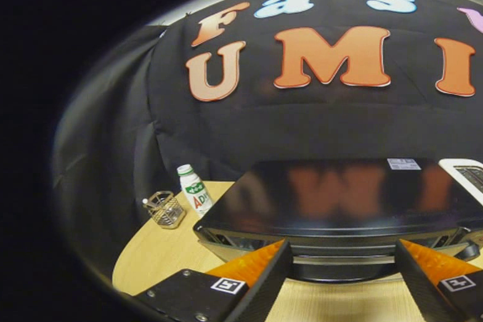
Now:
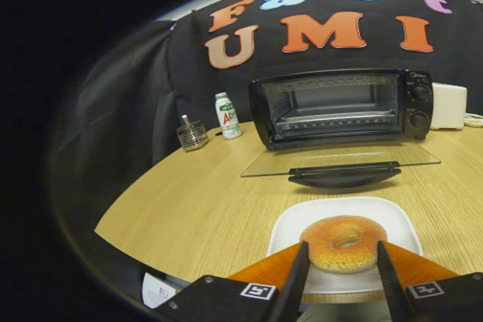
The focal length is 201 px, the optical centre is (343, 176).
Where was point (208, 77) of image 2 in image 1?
[191, 110]
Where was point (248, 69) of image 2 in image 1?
[234, 107]
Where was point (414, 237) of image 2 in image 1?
out of view
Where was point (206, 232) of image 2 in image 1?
out of view
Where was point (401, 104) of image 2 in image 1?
hidden
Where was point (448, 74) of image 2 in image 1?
out of view
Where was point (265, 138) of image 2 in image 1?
hidden
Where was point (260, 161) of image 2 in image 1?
hidden
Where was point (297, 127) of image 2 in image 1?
hidden
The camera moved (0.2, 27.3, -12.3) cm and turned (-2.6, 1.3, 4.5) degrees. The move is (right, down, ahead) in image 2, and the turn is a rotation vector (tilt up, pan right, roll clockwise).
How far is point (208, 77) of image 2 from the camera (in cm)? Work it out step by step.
Same point in image 1: (191, 110)
Lens distortion: too large to triangulate
Estimated depth ≈ 71.5 cm
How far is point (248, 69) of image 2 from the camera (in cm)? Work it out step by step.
Same point in image 1: (234, 107)
Lens distortion: too large to triangulate
Estimated depth ≈ 71.4 cm
